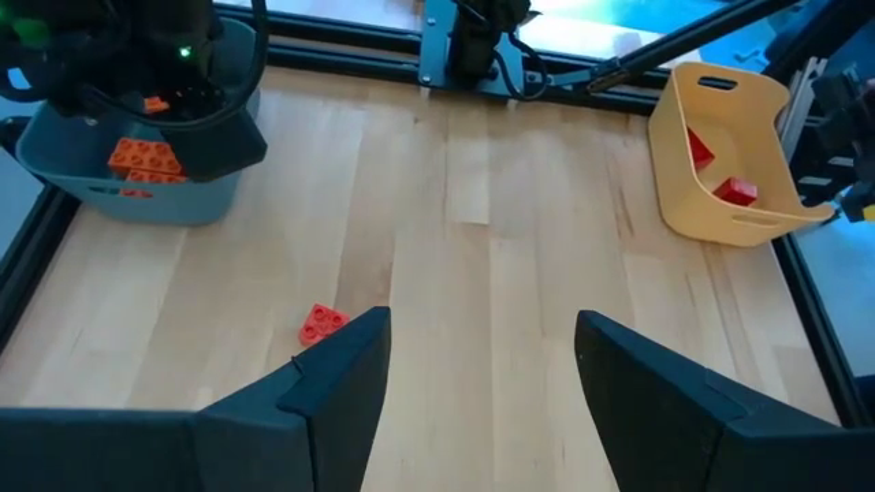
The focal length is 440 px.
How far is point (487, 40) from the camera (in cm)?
49.0
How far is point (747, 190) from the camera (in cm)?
48.9
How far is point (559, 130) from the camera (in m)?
0.54
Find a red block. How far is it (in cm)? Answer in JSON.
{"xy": [743, 193], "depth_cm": 48.7}
